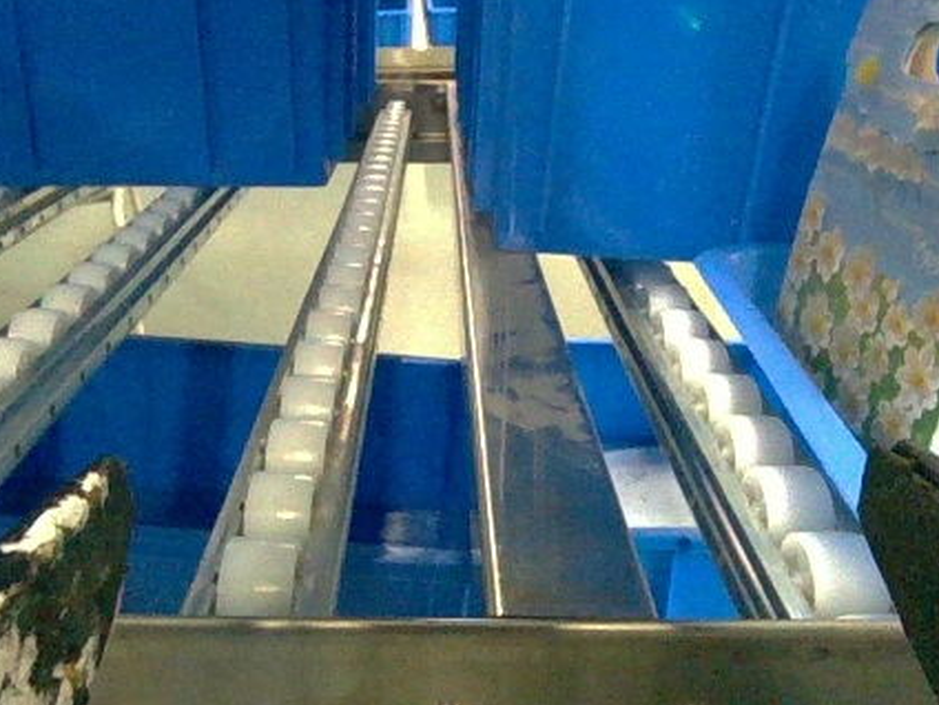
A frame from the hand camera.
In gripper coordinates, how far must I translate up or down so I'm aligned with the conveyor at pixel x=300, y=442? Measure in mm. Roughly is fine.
down by 153 mm
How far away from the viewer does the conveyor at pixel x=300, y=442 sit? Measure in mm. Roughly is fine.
337 mm
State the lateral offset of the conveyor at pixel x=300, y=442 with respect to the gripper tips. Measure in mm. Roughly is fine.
left by 56 mm
